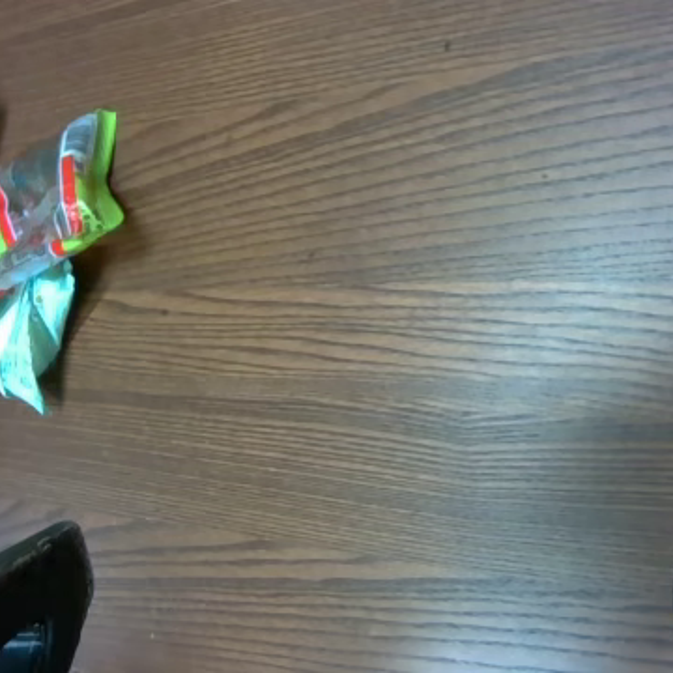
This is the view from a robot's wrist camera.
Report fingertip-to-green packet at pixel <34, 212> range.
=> 412 millimetres
